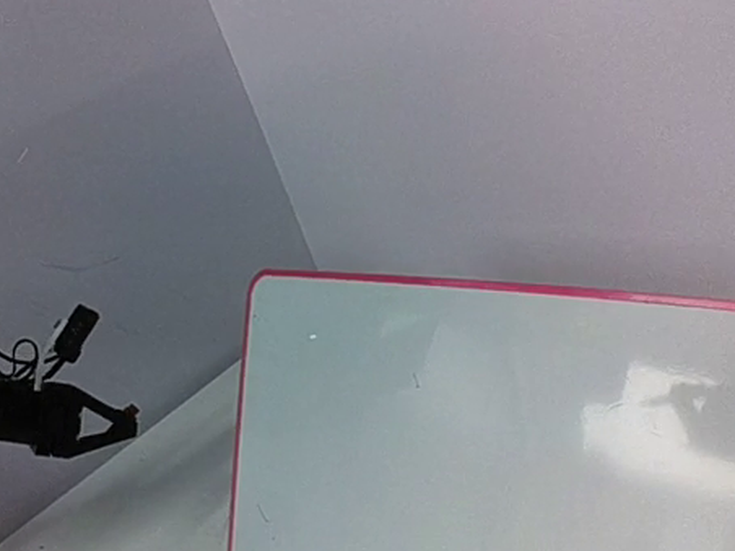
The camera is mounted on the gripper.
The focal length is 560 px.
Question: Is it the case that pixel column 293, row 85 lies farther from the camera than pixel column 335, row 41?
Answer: Yes.

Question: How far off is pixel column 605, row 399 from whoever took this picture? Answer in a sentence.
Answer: The depth of pixel column 605, row 399 is 0.295 metres.

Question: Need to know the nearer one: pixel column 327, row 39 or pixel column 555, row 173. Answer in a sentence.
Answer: In the comparison between pixel column 327, row 39 and pixel column 555, row 173, the closer to the camera is pixel column 555, row 173.

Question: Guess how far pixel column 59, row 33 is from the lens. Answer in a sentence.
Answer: The scene depth at pixel column 59, row 33 is 0.669 metres.

